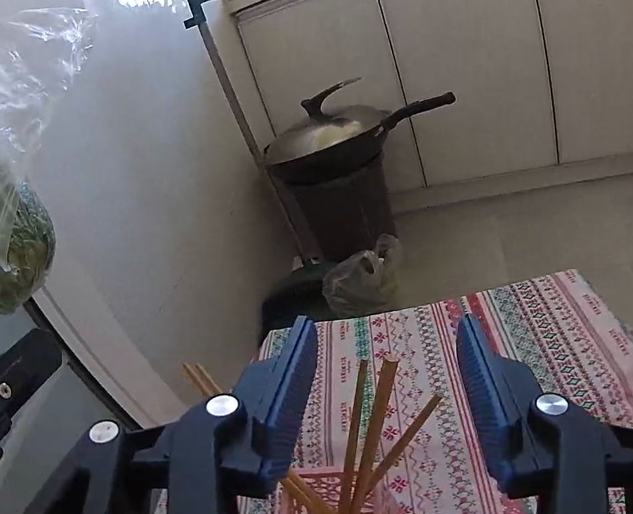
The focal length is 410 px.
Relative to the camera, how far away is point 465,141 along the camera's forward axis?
1.044 meters

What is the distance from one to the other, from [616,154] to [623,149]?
0.028 m

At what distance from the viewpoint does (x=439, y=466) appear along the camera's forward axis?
33.6 cm

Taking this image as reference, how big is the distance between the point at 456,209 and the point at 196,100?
2.552 ft

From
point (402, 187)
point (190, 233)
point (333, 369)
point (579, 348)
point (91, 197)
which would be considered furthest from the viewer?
point (402, 187)

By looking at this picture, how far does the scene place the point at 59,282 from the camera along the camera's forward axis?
383 mm

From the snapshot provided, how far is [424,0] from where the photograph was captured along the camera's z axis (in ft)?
2.776

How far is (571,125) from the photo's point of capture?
3.037 feet

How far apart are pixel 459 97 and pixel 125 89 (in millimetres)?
804

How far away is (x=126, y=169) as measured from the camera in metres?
0.627

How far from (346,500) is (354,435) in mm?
59

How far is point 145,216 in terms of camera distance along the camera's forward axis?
66.7cm

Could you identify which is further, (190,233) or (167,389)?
(190,233)

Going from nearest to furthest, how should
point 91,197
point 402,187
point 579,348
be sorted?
point 579,348 < point 91,197 < point 402,187

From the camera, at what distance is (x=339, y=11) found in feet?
3.006

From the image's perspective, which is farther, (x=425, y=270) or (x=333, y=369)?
(x=425, y=270)

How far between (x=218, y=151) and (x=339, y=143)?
283 millimetres

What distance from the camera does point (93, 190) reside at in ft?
1.816

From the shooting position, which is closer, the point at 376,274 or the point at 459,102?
the point at 376,274

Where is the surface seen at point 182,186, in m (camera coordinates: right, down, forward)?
(-0.265, -0.132, 0.769)

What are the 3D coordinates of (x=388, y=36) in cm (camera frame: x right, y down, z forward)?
(16.7, -55.8, 92.4)

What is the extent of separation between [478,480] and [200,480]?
1.114 ft

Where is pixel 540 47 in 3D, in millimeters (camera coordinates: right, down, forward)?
(551, -533, 828)
